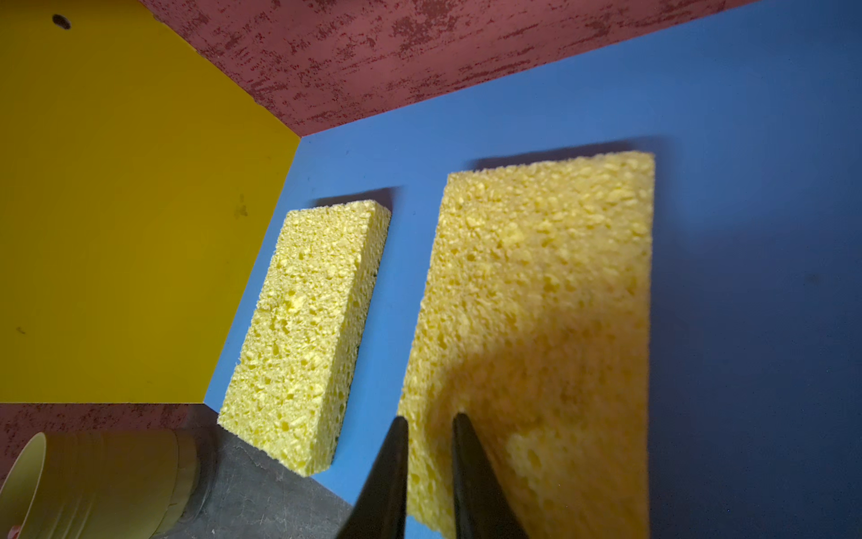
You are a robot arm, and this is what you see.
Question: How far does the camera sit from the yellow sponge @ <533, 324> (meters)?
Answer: 0.096 meters

